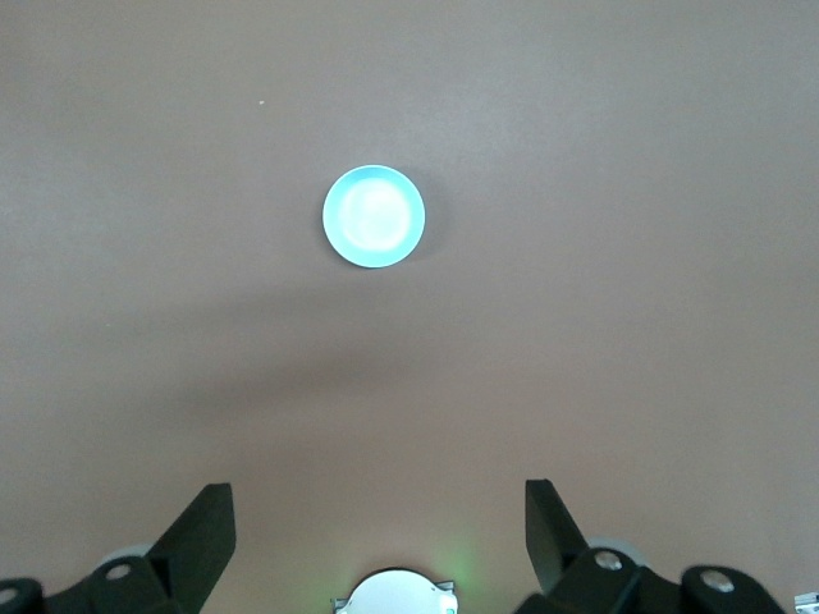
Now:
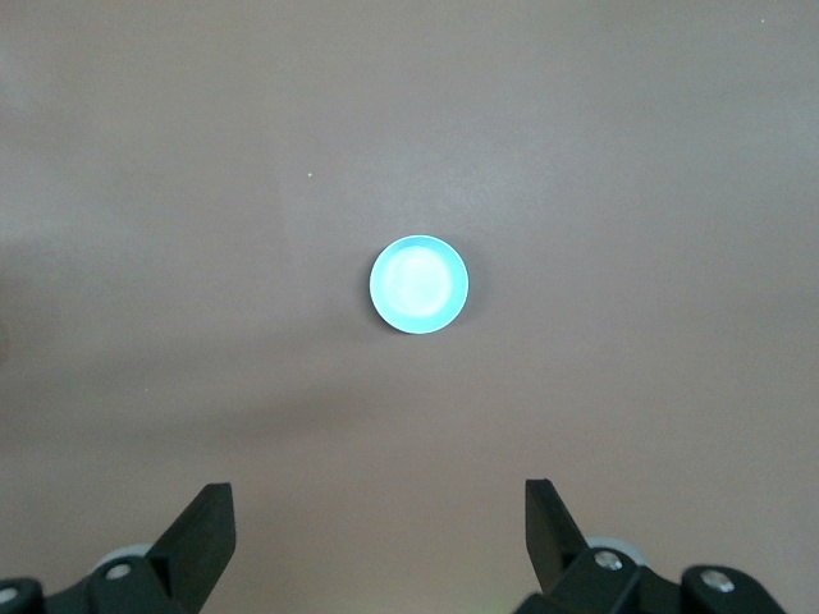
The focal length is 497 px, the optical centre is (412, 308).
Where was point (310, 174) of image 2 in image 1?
[261, 101]
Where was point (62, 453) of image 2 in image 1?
[30, 386]
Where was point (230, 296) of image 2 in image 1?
[186, 230]
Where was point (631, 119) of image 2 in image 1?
[603, 38]
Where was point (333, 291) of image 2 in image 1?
[289, 224]
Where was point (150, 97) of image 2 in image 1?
[88, 17]
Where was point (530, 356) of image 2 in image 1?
[492, 292]
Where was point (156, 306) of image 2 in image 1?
[112, 240]
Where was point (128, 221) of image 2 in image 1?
[77, 153]
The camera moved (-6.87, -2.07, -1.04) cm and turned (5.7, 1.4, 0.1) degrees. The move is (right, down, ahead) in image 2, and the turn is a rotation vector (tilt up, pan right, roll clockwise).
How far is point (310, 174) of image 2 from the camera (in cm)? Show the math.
Match in image 1: (261, 101)
Lens distortion: small
Corrected for the turn = (261, 101) rotated by (-5.7, -1.4, -0.1) degrees = (253, 156)
Disparity in x = 253 - 310 = -57 px
Pixels from centre = 253 - 412 = -159 px
Depth = (focal length · move right - pixels from centre · move ahead) / disparity = (497 · (-6.87) - (-159) · (-1.04)) / (-57) = (-3414.39 - 165.36) / (-57) = -3579.75 / (-57) = 62.8 cm
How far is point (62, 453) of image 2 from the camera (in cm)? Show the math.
Match in image 1: (30, 386)
Lens distortion: small
Corrected for the turn = (30, 386) rotated by (-5.7, -1.4, -0.1) degrees = (2, 440)
Disparity in x = 2 - 62 = -60 px
Pixels from centre = 2 - 412 = -410 px
Depth = (focal length · move right - pixels from centre · move ahead) / disparity = (497 · (-6.87) - (-410) · (-1.04)) / (-60) = (-3414.39 - 426.4) / (-60) = -3840.79 / (-60) = 64.0 cm
